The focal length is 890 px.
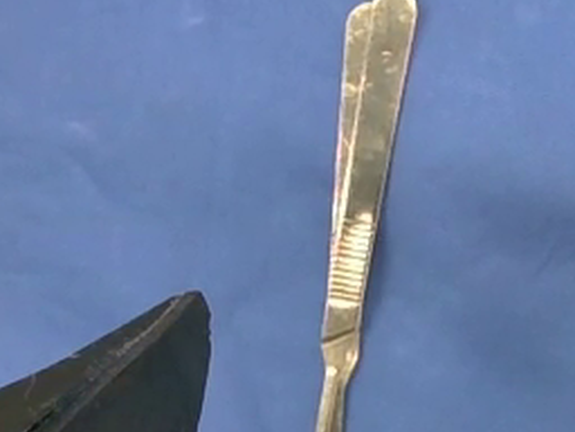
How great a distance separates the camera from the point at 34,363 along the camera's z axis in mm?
269

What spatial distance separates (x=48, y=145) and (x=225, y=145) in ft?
0.17

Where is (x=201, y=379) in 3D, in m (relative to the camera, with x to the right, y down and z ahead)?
(-0.014, 0.027, 0.149)

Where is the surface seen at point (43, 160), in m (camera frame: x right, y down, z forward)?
(-0.067, -0.016, 0.262)

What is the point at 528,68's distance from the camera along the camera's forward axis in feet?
0.72

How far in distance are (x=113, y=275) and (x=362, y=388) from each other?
77mm

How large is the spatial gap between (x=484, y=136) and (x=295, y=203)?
54 mm

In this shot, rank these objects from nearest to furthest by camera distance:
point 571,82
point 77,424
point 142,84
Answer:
point 77,424
point 571,82
point 142,84

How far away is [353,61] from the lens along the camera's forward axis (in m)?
0.23

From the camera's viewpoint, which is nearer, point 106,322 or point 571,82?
point 571,82

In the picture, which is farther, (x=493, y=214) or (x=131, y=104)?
(x=131, y=104)

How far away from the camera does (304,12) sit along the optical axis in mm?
237

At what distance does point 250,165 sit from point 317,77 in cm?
3.0

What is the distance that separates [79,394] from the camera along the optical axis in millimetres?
105

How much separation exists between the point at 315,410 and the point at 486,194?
75 mm

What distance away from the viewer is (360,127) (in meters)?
0.23

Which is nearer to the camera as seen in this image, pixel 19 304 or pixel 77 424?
pixel 77 424

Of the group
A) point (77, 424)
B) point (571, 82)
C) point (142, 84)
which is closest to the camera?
point (77, 424)

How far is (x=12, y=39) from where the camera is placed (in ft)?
0.86

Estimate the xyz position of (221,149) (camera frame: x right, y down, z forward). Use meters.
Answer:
(-0.017, -0.018, 0.246)

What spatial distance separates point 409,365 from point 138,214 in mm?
86

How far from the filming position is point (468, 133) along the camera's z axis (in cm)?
22.5

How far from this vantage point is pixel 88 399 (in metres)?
0.10
